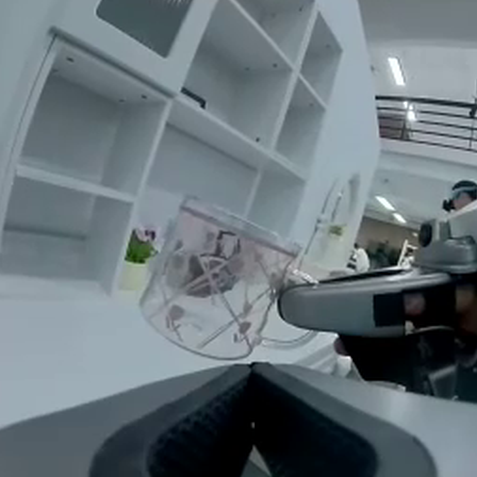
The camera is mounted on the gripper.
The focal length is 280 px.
Q1. What's the cup seen at (212, 281)'s width?
A1. 76 mm

